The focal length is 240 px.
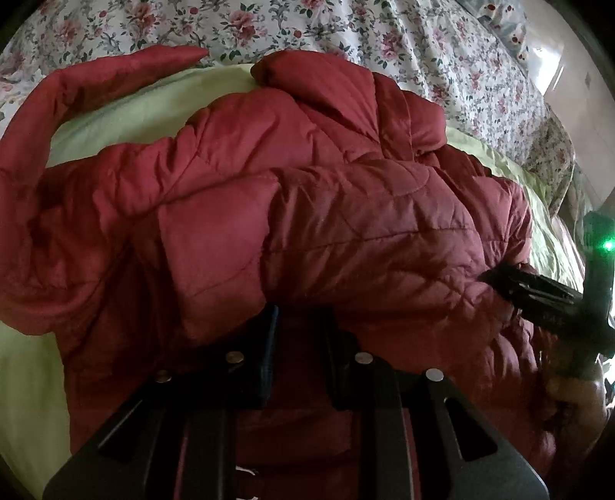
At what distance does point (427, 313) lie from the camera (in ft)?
0.370

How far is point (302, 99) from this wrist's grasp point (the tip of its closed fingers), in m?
0.179

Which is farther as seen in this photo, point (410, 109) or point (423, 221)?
point (410, 109)

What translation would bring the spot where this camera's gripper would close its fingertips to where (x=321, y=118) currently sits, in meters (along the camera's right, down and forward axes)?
(0.022, -0.148, 0.049)

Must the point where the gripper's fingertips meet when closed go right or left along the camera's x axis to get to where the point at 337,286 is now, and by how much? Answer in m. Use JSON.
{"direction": "right", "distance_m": 0.019}

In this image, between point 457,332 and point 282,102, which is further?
point 282,102

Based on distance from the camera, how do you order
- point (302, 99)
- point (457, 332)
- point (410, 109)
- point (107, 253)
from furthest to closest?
point (410, 109), point (302, 99), point (457, 332), point (107, 253)

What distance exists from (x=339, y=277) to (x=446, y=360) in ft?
0.254

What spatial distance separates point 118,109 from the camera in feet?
0.553

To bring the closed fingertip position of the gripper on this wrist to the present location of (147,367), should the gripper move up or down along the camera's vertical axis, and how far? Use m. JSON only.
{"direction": "down", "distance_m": 0.020}

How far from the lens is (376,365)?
0.071 meters

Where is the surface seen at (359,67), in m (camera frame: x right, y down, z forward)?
(0.073, -0.213, 0.206)

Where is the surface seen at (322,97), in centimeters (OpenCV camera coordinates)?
(2.4, -14.0, 18.2)

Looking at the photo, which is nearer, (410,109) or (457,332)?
(457,332)

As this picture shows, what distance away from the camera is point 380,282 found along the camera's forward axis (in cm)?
11.1

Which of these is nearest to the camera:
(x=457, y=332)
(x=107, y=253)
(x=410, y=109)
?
(x=107, y=253)

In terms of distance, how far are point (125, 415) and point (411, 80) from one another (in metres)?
0.486

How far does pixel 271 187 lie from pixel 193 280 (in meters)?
0.057

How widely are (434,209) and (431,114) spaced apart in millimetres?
206

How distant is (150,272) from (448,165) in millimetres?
317

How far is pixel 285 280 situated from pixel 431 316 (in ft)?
0.274

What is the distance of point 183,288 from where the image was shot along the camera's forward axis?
8.3 cm

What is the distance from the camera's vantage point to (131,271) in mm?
88

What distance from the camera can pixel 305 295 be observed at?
107mm

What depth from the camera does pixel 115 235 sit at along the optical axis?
3.41 inches

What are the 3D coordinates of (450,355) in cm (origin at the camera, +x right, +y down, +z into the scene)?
(8.5, 5.7, 10.0)

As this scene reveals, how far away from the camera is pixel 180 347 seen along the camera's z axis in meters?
0.088
